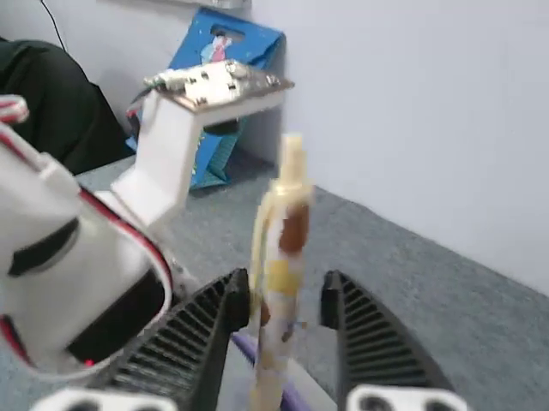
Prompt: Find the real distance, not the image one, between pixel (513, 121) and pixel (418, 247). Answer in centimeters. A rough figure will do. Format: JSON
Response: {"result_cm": 19}

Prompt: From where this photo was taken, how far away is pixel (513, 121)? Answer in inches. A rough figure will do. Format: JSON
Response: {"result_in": 16}

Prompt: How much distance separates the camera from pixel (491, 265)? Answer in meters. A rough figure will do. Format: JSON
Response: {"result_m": 0.47}

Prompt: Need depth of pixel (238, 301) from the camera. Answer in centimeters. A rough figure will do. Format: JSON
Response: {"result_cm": 11}

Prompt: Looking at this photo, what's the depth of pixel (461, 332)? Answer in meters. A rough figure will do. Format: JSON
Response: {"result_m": 0.40}

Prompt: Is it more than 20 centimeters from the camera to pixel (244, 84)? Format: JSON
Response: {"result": false}

